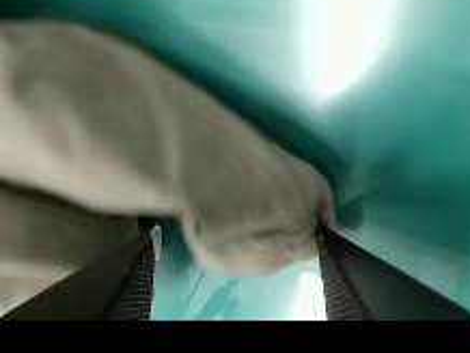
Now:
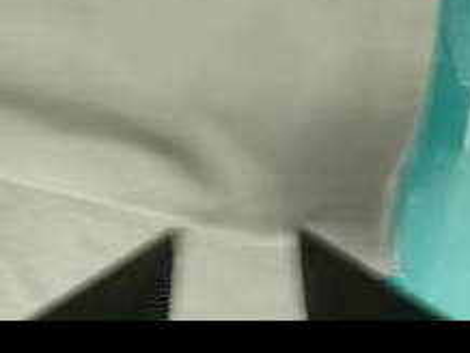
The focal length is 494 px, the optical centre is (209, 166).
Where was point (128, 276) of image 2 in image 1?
on the gripper
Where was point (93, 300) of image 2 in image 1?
on the gripper
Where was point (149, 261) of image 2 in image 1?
on the gripper
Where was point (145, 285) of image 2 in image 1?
on the gripper
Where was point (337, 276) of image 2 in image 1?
on the gripper
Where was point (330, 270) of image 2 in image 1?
on the gripper
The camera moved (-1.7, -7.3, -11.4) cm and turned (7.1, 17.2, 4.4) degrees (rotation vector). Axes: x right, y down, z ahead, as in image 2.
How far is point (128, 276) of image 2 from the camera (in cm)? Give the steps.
Same point in image 1: it moves with the camera, so can't triangulate
Estimated depth ≈ 12.6 cm
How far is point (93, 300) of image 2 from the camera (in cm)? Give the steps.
Same point in image 1: it moves with the camera, so can't triangulate
Estimated depth ≈ 11.1 cm
